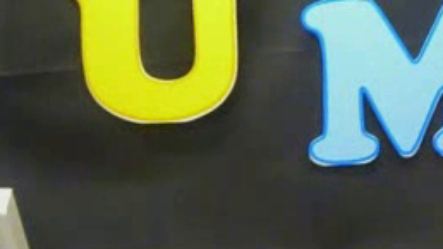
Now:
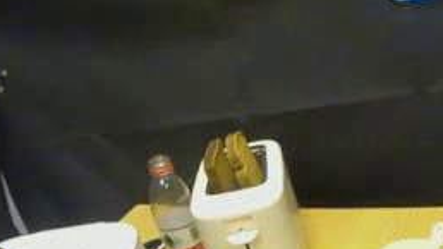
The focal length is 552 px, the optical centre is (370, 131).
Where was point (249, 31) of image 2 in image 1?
[173, 177]
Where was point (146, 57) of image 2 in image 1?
[67, 186]
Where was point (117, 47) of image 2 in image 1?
[40, 171]
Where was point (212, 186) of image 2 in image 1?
out of view
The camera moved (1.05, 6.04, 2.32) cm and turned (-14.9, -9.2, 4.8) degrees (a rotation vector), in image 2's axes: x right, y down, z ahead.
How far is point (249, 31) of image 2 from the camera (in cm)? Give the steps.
In image 1: (173, 177)
Lens distortion: too large to triangulate
Depth ≈ 87.0 cm
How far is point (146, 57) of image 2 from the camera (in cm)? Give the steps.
In image 1: (67, 186)
Lens distortion: too large to triangulate
Depth ≈ 90.2 cm
